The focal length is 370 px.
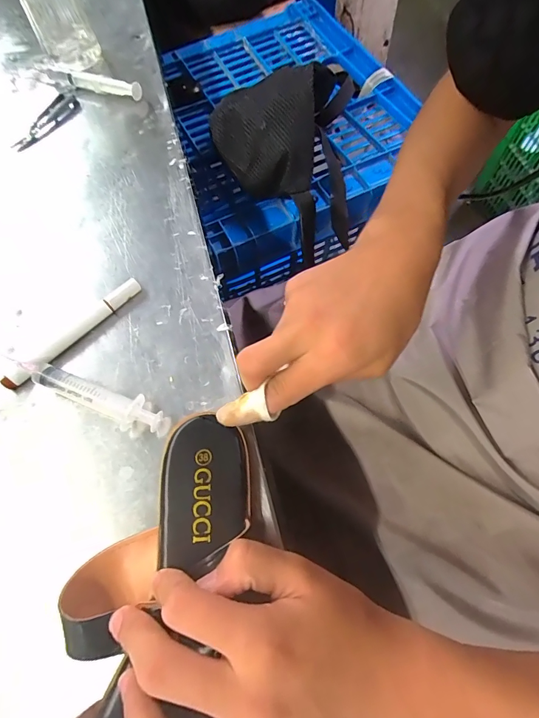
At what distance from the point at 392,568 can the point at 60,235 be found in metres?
0.422

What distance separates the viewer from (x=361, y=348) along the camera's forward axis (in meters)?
0.223

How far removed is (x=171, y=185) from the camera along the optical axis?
1.225ft

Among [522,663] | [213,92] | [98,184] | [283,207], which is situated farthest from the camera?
[213,92]

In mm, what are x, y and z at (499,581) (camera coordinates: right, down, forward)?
(187, 181, 306)

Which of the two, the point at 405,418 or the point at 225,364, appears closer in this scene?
the point at 225,364

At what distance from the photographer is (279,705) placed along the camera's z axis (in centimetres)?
16.3

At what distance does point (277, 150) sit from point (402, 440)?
34.6cm

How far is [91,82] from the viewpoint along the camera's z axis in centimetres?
42.7

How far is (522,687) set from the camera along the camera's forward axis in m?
0.191

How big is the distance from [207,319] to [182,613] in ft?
0.659

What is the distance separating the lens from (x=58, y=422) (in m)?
0.276

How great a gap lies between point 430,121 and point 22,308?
0.389 m

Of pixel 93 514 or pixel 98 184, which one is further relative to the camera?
pixel 98 184

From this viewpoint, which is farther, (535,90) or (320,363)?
(535,90)

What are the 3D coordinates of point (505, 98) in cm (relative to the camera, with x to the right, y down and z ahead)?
(17.7, -19.5, 27.8)

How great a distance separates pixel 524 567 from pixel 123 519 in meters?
0.310

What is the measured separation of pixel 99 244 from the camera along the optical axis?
348 millimetres

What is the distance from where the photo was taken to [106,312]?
0.309 meters

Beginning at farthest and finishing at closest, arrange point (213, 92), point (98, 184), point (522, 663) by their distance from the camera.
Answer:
point (213, 92) > point (98, 184) > point (522, 663)

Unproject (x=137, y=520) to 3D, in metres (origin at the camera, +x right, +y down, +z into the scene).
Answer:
(-0.087, 0.106, 0.248)

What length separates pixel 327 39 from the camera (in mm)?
633

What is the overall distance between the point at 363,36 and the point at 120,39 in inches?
49.92
